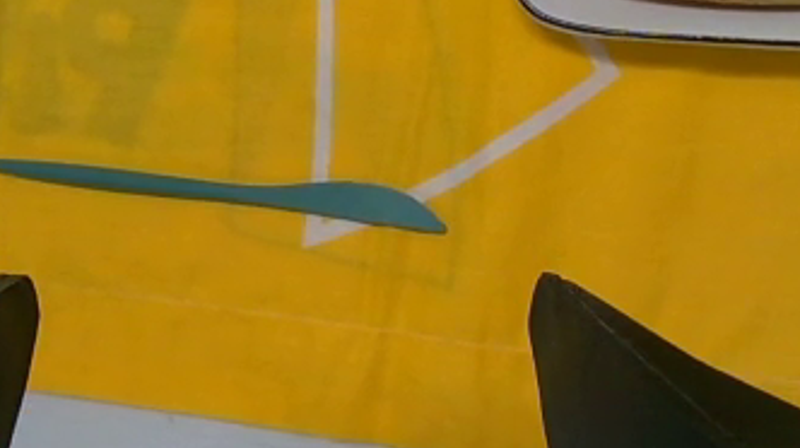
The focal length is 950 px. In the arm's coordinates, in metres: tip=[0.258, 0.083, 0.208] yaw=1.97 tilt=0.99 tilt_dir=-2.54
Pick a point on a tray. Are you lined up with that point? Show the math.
Tray: at (755, 18)
Going straight down, the gripper lands at: (466, 277)
Gap right in the picture: about 0.093 m
Gap up in the picture: about 0.081 m
Picture right, in the arm's axes = (cos(yaw), sin(yaw)) = (cos(1.97), sin(1.97)) = (-0.389, 0.921)
Picture up, in the arm's axes = (-sin(yaw), cos(yaw)) = (-0.921, -0.389)
Move = gap right * picture right + gap up * picture up = 0.093 * (-0.389, 0.921) + 0.081 * (-0.921, -0.389) = (-0.111, 0.054) m
Target = tip + move = (0.258, 0.083) + (-0.111, 0.054) = (0.147, 0.137) m
Length of the move = sqrt((-0.111)^2 + 0.054^2) = 0.123 m
Lined up (within 0.02 m)? 0.123 >= 0.02, so no
